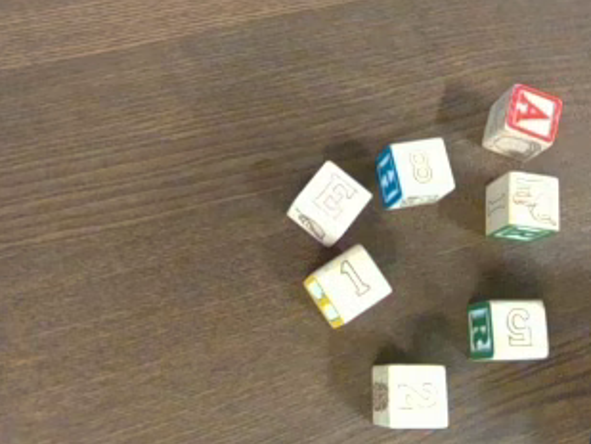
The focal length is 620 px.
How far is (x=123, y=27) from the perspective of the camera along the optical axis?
367mm

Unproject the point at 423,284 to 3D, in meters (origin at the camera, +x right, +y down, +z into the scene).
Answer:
(0.072, 0.035, 0.353)

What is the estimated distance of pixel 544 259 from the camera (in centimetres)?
36.8

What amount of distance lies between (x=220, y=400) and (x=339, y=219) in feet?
0.368

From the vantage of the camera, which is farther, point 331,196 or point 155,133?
point 155,133

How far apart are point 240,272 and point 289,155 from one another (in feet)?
0.245

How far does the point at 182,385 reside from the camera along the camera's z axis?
12.50 inches

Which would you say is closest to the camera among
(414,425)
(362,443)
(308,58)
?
(414,425)

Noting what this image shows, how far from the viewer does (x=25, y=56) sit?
0.352 metres

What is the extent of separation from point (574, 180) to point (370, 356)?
17.2cm

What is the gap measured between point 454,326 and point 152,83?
0.222m

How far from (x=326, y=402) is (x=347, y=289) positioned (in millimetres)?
64

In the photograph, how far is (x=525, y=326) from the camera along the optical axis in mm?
323

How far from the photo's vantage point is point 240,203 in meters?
0.349

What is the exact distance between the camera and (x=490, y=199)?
36.5cm

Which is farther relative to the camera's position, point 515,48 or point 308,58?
point 515,48

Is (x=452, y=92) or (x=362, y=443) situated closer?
(x=362, y=443)

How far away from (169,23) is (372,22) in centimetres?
12.6

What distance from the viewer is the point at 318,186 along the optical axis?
1.070 ft

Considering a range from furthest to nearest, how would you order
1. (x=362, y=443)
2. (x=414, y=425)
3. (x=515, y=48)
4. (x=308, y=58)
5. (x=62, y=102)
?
(x=515, y=48), (x=308, y=58), (x=62, y=102), (x=362, y=443), (x=414, y=425)

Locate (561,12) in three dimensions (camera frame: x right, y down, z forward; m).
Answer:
(0.177, -0.140, 0.419)

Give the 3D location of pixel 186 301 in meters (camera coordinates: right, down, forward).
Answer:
(-0.058, 0.042, 0.329)

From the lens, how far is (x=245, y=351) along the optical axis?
327 mm
